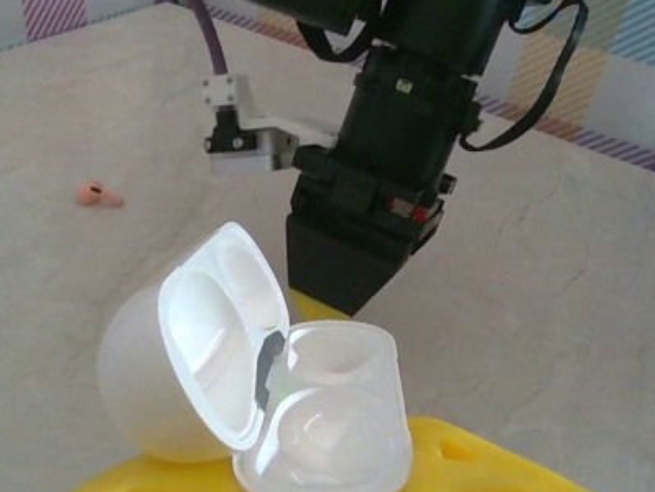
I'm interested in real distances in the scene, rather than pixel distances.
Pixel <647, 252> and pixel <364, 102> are 13.0 inches apart.
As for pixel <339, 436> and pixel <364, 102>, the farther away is pixel <364, 102>.
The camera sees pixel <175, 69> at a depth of 26.4 inches.
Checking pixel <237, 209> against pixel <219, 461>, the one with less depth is pixel <219, 461>.
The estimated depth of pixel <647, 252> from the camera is 20.5 inches.
